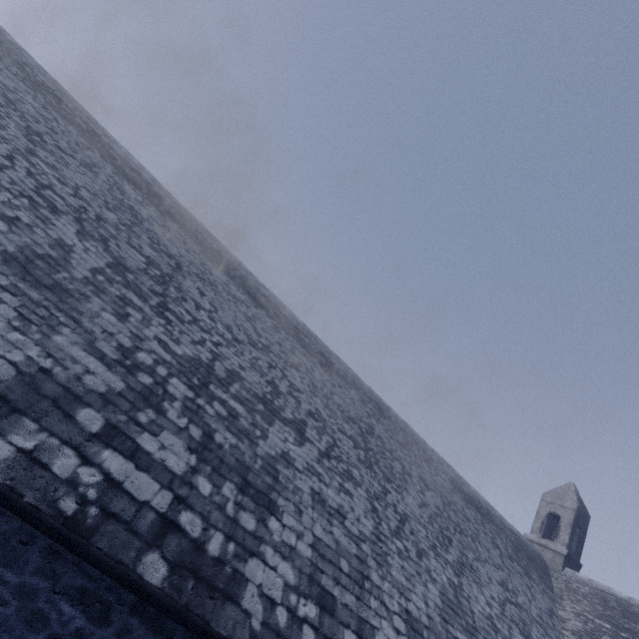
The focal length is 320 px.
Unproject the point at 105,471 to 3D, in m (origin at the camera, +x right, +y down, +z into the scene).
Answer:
(-2.62, 1.86, 3.90)

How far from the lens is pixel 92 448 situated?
396cm

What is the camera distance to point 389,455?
10.2 m

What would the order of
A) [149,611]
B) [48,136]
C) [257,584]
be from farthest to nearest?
[48,136]
[257,584]
[149,611]

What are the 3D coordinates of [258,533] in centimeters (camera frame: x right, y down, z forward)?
(-94, 327, 487)

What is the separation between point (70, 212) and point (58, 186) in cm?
86

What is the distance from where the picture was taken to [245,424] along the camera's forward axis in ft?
20.5

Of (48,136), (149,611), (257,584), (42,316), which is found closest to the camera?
(149,611)

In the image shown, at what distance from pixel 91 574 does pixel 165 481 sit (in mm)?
1114

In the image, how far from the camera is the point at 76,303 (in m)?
5.28

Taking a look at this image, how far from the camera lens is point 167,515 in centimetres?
409

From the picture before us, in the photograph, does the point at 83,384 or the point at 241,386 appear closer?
the point at 83,384

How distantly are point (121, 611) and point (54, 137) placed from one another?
10.3m

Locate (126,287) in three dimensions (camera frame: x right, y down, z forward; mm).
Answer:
(-3914, -657, 6473)

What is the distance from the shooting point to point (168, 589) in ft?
11.7

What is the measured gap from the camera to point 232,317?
8.88 meters

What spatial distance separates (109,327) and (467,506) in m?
13.4

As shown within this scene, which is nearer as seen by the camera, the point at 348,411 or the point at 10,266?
the point at 10,266

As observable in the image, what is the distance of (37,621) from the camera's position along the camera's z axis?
10.6ft

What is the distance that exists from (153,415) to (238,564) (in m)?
2.41

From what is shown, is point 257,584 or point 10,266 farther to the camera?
point 10,266

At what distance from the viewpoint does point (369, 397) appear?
40.8 ft

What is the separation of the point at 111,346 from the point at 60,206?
146 inches
